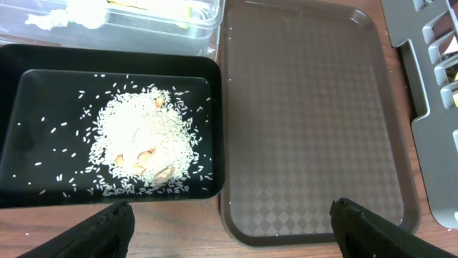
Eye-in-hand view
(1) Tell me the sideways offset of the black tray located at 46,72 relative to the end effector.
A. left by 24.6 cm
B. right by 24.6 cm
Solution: A. left by 24.6 cm
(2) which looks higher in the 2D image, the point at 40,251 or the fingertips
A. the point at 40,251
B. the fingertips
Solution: B. the fingertips
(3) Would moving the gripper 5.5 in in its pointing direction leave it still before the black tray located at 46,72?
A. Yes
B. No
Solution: A. Yes
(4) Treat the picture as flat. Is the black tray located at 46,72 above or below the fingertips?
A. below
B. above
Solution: B. above
